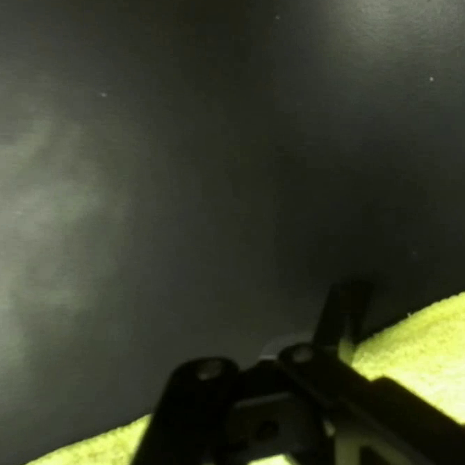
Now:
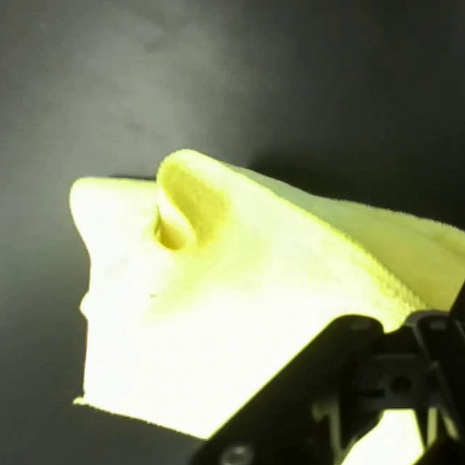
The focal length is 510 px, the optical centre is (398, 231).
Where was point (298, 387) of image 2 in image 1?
on the gripper
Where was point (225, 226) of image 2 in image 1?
out of view
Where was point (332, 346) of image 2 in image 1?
on the gripper
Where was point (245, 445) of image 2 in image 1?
on the gripper
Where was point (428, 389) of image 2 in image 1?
on the gripper
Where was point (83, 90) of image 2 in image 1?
out of view
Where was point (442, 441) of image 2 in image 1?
on the gripper
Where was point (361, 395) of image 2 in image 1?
on the gripper
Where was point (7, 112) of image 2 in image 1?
out of view
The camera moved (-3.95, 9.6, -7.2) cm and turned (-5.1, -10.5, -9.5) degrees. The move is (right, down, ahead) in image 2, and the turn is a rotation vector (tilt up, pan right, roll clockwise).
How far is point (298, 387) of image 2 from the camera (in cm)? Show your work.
In image 1: it moves with the camera, so can't triangulate
Estimated depth ≈ 10.1 cm
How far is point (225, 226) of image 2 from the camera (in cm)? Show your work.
In image 1: out of view, so can't triangulate
Estimated depth ≈ 23.3 cm
